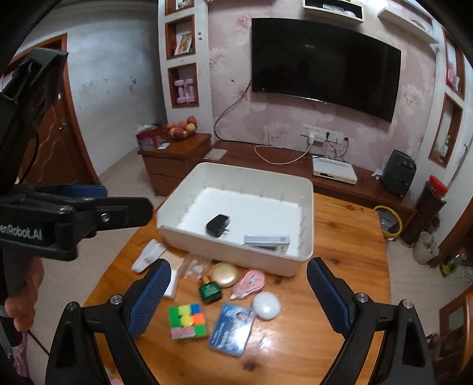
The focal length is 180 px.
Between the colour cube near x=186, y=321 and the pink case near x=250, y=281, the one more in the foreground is the colour cube.
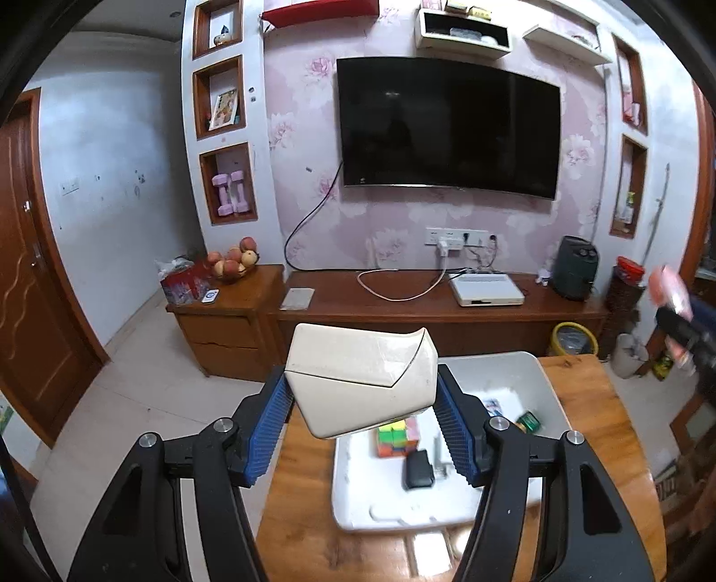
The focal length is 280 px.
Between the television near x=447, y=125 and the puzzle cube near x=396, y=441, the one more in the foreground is the puzzle cube.
